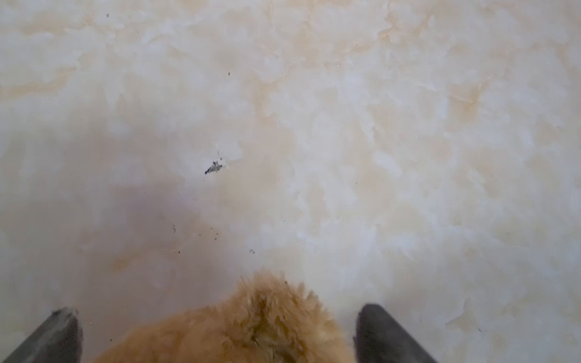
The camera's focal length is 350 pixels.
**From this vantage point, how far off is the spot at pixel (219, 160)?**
25.2cm

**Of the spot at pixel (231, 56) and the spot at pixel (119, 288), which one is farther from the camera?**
the spot at pixel (231, 56)

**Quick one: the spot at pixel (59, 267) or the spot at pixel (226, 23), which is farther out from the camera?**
the spot at pixel (226, 23)

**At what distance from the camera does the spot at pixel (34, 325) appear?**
18.2cm

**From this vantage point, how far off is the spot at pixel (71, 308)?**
19.2cm

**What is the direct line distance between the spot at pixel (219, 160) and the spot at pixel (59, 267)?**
12.2cm

